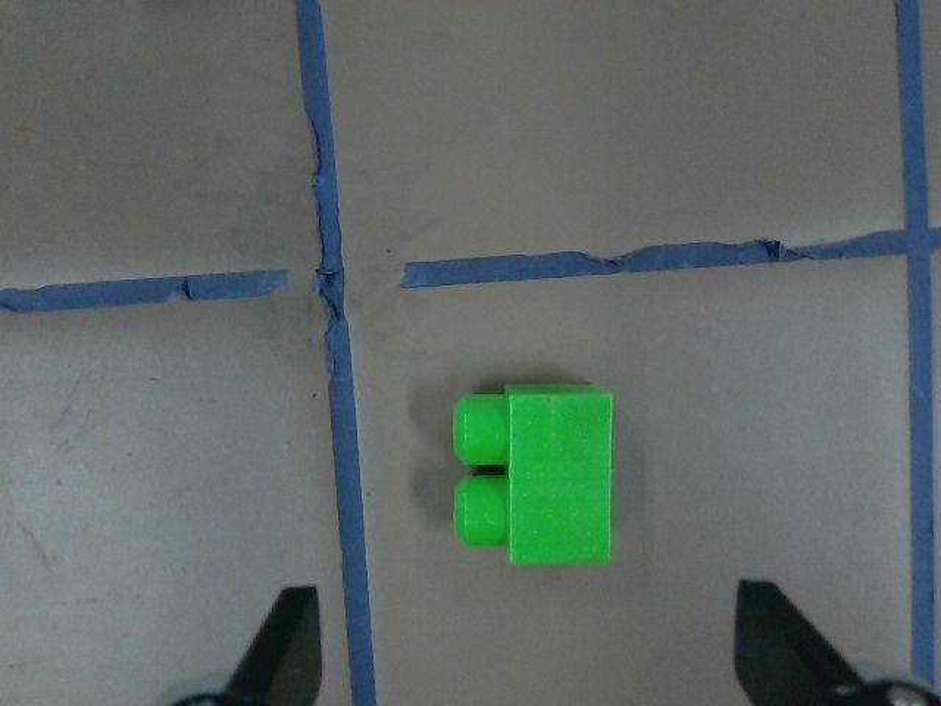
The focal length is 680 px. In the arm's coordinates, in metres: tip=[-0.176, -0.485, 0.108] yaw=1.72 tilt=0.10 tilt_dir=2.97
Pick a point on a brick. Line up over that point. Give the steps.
Brick: at (537, 474)
Going straight down, the gripper lands at: (499, 507)
Gap right in the picture ≈ 0.014 m
Gap up in the picture ≈ 0.012 m
Picture right, in the arm's axes = (cos(yaw), sin(yaw)) = (cos(1.72), sin(1.72)) = (-0.149, 0.989)
Picture up, in the arm's axes = (-sin(yaw), cos(yaw)) = (-0.989, -0.149)
Move = gap right × picture right + gap up × picture up = 0.014 × (-0.149, 0.989) + 0.012 × (-0.989, -0.149) = (-0.014, 0.012) m
Target = tip + move = (-0.176, -0.485) + (-0.014, 0.012) = (-0.190, -0.473) m
Length of the move = √((-0.014)² + 0.012²) = 0.018 m
Already lined up (within 0.02 m)? 0.018 < 0.02, so yes
